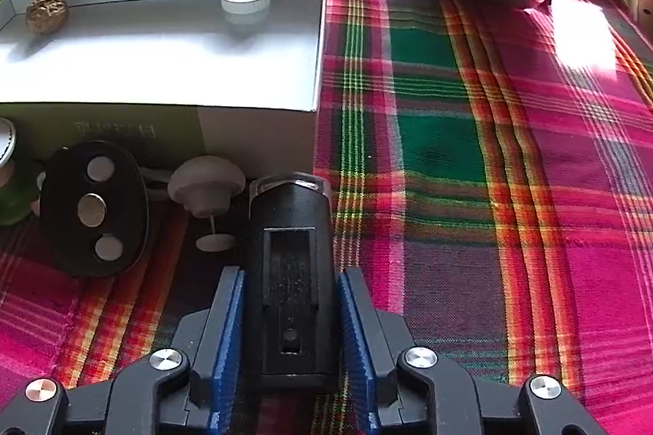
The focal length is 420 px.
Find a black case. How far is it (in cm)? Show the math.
Position in the image: (288, 262)
Edge pixels: (248, 282), (334, 282)
Span in pixels = 334 − 248 = 86 px
Actual span ≈ 2.3 cm
Depth = focal length × actual span ÷ span in pixels = 420 × 2.3 ÷ 86 = 11.2 cm
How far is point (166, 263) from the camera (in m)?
0.133
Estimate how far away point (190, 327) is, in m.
0.090
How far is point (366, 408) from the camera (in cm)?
7.1
